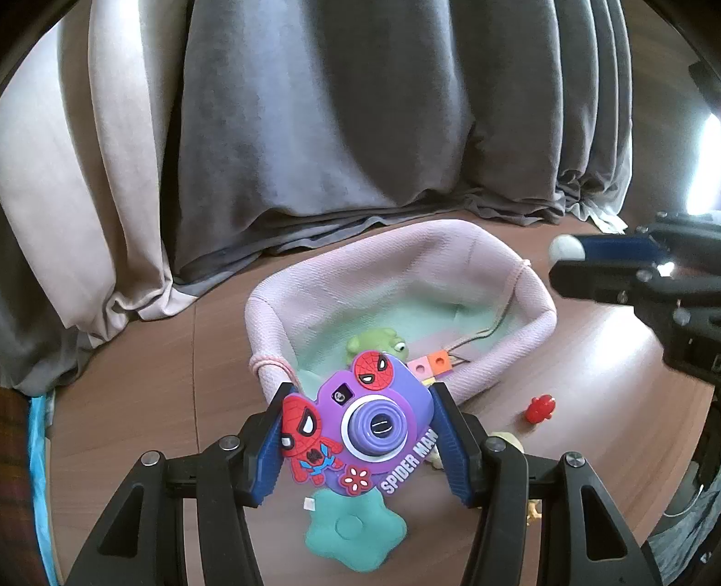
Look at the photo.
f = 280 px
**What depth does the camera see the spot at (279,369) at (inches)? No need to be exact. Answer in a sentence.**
Along the camera's viewing axis, the spot at (279,369) is 6in out.

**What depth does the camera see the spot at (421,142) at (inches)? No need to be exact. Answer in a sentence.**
Along the camera's viewing axis, the spot at (421,142) is 15in out.

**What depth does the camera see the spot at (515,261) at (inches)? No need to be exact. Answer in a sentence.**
Along the camera's viewing axis, the spot at (515,261) is 9in out.

